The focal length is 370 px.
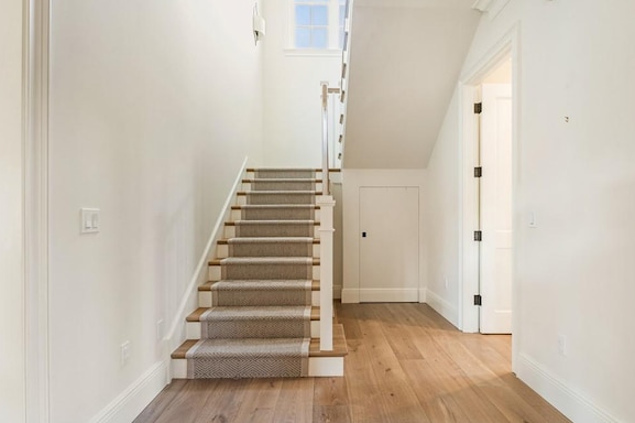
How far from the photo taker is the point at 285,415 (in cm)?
191

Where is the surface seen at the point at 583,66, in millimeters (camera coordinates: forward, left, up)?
(1756, -1305, 708)

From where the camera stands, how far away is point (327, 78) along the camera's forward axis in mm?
5623

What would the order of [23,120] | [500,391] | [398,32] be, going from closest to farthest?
[23,120]
[500,391]
[398,32]

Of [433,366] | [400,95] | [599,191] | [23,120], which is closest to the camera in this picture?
[23,120]

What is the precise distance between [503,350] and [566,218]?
4.52ft

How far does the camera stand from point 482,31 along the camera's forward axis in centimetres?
286

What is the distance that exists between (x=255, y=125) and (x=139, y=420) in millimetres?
4036

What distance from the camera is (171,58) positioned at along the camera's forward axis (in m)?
2.51

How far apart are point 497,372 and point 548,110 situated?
1.67m

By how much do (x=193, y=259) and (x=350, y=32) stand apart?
222 cm

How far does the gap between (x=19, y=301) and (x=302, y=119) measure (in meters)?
4.74

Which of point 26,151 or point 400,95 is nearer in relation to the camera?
point 26,151

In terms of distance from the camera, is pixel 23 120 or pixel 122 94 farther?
pixel 122 94

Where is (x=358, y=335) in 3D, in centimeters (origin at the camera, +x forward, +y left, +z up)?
(315, -36, -108)

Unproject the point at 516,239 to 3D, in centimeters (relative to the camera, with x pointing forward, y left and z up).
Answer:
(234, -130, -18)

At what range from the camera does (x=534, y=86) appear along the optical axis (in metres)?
2.18

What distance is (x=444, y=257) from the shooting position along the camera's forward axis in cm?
370

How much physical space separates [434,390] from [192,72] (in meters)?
2.84

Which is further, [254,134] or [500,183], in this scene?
[254,134]

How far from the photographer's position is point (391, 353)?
9.01ft

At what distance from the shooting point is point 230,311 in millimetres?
2771

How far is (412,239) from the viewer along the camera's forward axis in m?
4.34
